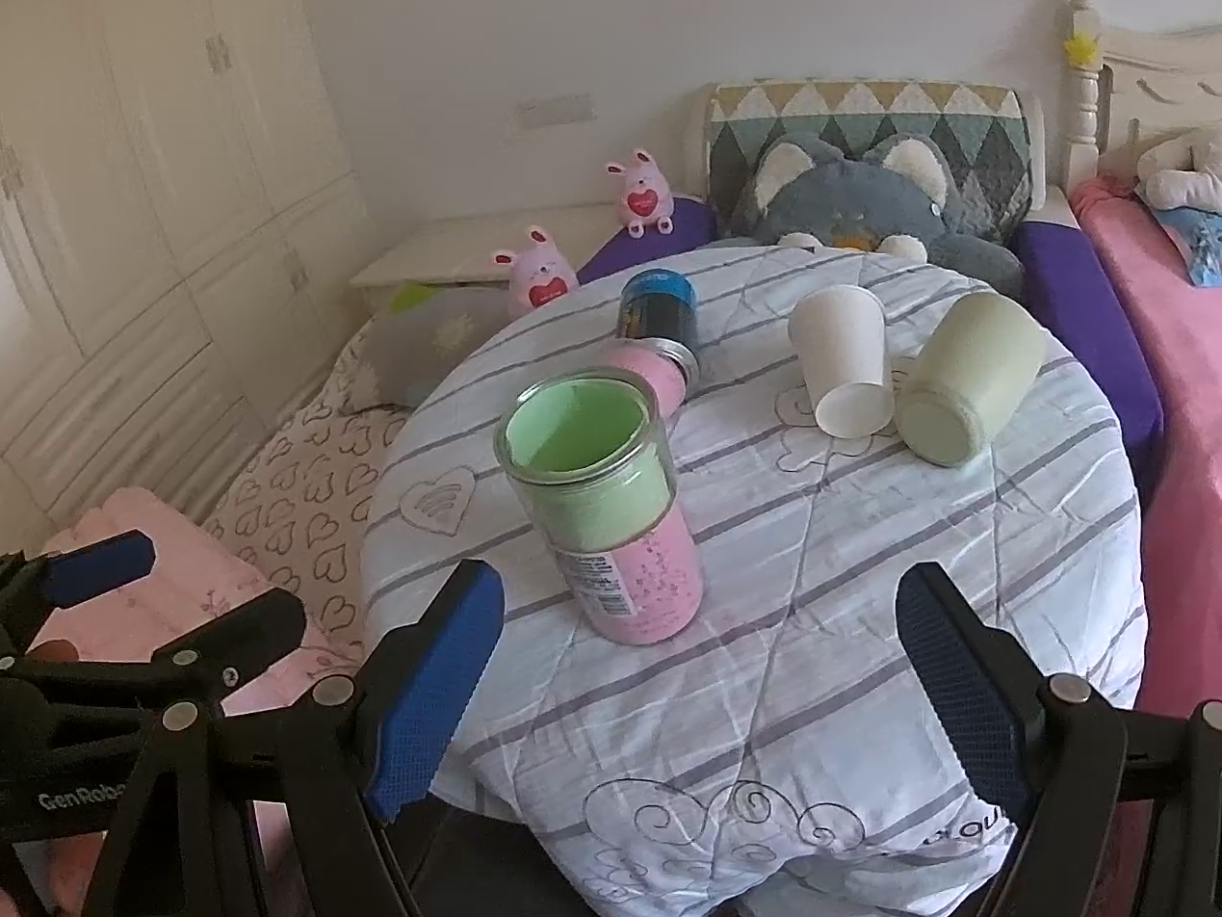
distance the pale green cup at (969, 377) to the green-and-pink jar cup at (612, 507):
22.3 cm
distance the grey cat plush at (863, 208) to the striped white quilt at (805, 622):
86.9 cm
distance the dark blue cup at (658, 304) to the white paper cup at (844, 362):
15.4 cm
